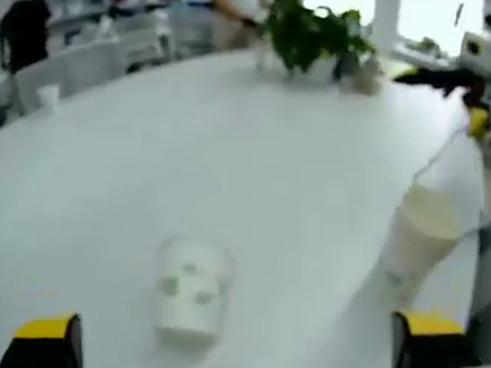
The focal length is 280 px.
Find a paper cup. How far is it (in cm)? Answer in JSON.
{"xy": [197, 270], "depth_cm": 23.6}
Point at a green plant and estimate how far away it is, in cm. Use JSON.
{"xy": [302, 34], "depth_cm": 69.7}
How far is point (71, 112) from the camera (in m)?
0.707
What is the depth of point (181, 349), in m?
0.224
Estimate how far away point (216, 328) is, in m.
0.223
